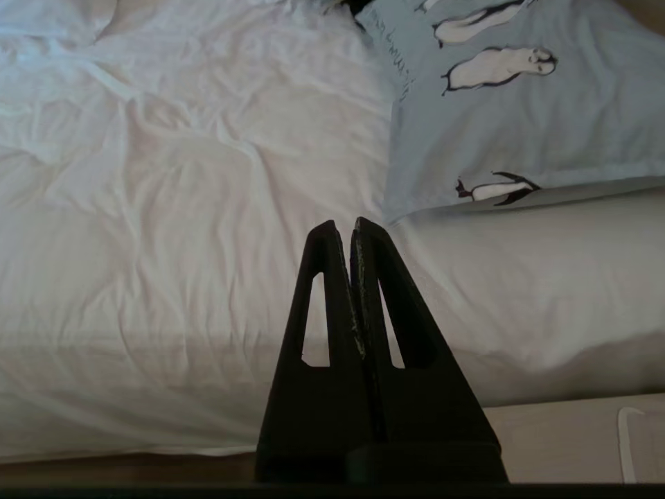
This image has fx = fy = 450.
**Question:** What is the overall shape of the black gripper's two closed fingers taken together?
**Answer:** Together, the closed fingers form a tapering, roughly triangular shape.

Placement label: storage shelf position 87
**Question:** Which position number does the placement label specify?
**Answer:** Position 87

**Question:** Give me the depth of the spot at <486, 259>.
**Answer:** 48.0 cm

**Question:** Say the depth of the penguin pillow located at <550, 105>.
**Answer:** 44.4 cm

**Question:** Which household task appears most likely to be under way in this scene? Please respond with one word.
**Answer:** Bedmaking

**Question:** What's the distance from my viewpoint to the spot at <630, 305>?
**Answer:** 45.5 cm

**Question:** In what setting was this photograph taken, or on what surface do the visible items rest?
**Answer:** A bed with white sheets

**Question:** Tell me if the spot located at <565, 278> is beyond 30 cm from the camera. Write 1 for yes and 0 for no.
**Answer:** 1

